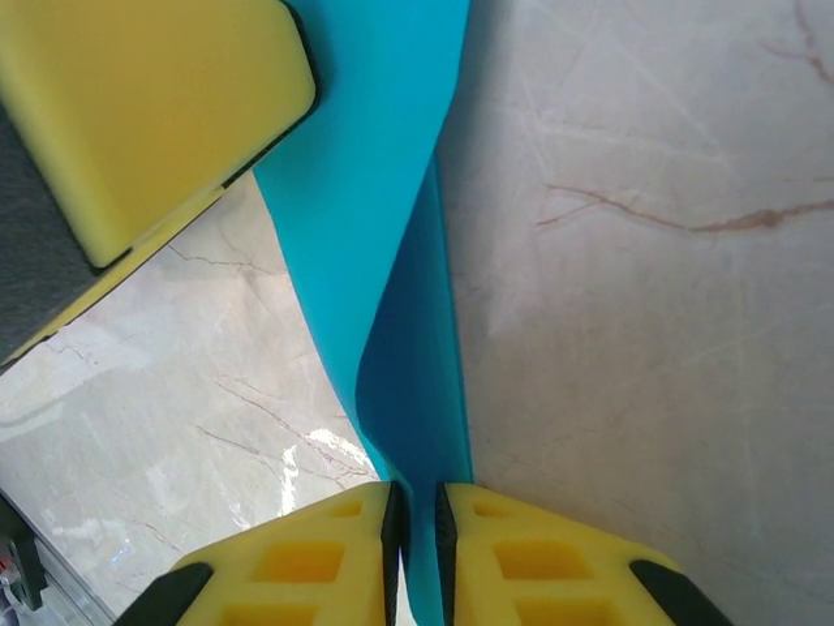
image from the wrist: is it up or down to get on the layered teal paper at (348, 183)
Going by the hand-eye camera, the hand must shift toward the layered teal paper at (348, 183) up.
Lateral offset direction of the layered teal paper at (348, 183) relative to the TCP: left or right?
With respect to the fingers, the layered teal paper at (348, 183) is located on the left.
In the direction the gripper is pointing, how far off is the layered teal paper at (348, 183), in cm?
Moving straight along its axis, the tool tip reaches the level of the layered teal paper at (348, 183) after 1.5 centimetres.
